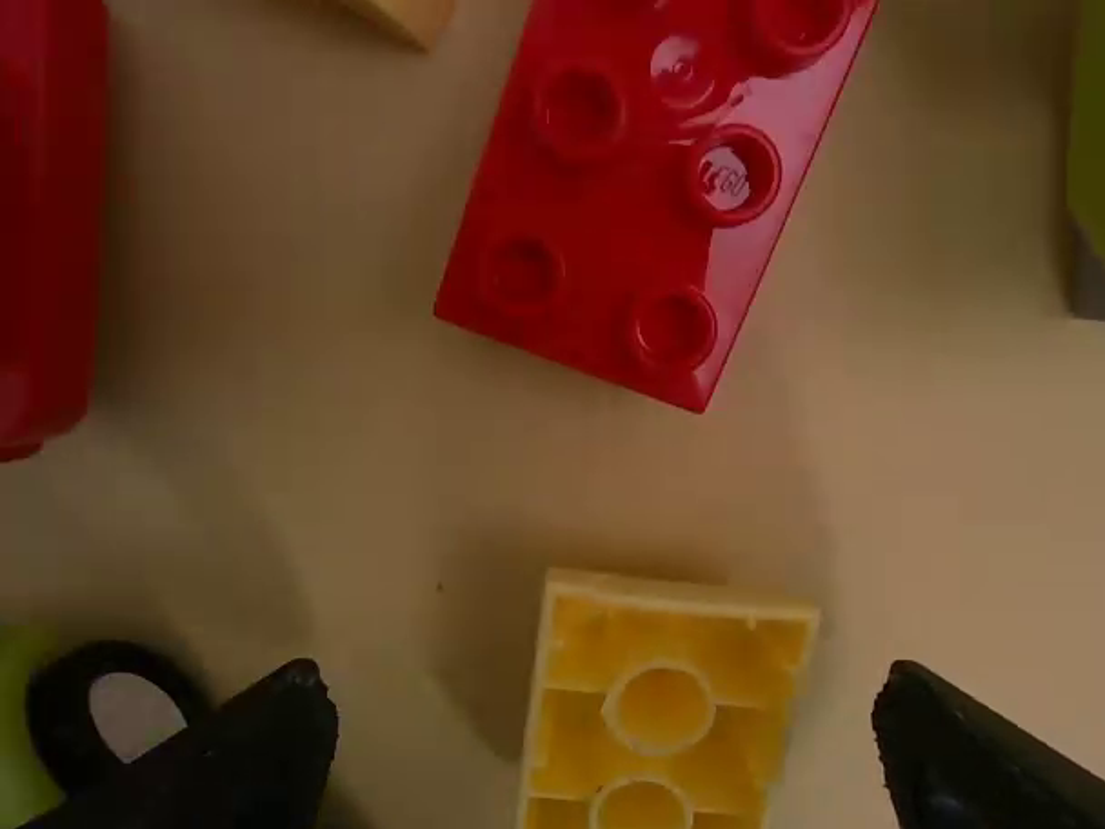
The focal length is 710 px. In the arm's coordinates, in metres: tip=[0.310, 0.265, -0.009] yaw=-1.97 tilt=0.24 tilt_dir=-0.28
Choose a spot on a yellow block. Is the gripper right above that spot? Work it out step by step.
Yellow block: pixel (655, 729)
Spot straight below the gripper: (600, 700)
Gap right in the picture ≈ 0.008 m
Gap up in the picture ≈ 0.000 m
Picture right, in the arm's axes = (cos(yaw), sin(yaw)) = (cos(-1.97), sin(-1.97)) = (-0.389, -0.921)
Picture up, in the arm's axes = (-sin(yaw), cos(yaw)) = (0.921, -0.389)
Move = gap right × picture right + gap up × picture up = 0.008 × (-0.389, -0.921) + 0.000 × (0.921, -0.389) = (-0.003, -0.007) m
Target = tip + move = (0.310, 0.265) + (-0.003, -0.007) = (0.307, 0.258) m
Distance to move = √((-0.003)² + (-0.007)²) = 0.008 m
Lined up (within 0.02 m)? 0.008 < 0.02, so yes
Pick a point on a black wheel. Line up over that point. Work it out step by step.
Black wheel: pixel (131, 711)
Spot straight below the gripper: (600, 700)
Gap right in the picture ≈ -0.061 m
Gap up in the picture ≈ 0.000 m
Picture right, in the arm's axes = (cos(yaw), sin(yaw)) = (cos(-1.97), sin(-1.97)) = (-0.389, -0.921)
Picture up, in the arm's axes = (-sin(yaw), cos(yaw)) = (0.921, -0.389)
Move = gap right × picture right + gap up × picture up = -0.061 × (-0.389, -0.921) + 0.000 × (0.921, -0.389) = (0.024, 0.056) m
Target = tip + move = (0.310, 0.265) + (0.024, 0.056) = (0.334, 0.321) m
Distance to move = √(0.024² + 0.056²) = 0.061 m
Lined up before moving (within 0.02 m)? 0.061 ≥ 0.02, so no
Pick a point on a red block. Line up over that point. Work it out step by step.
Red block: pixel (655, 171)
Spot straight below the gripper: (600, 700)
Gap right in the picture ≈ 0.007 m
Gap up in the picture ≈ 0.066 m
Picture right, in the arm's axes = (cos(yaw), sin(yaw)) = (cos(-1.97), sin(-1.97)) = (-0.389, -0.921)
Picture up, in the arm's axes = (-sin(yaw), cos(yaw)) = (0.921, -0.389)
Move = gap right × picture right + gap up × picture up = 0.007 × (-0.389, -0.921) + 0.066 × (0.921, -0.389) = (0.058, -0.032) m
Target = tip + move = (0.310, 0.265) + (0.058, -0.032) = (0.368, 0.233) m
Distance to move = √(0.058² + (-0.032)²) = 0.066 m
Lined up before moving (within 0.02 m)? 0.066 ≥ 0.02, so no
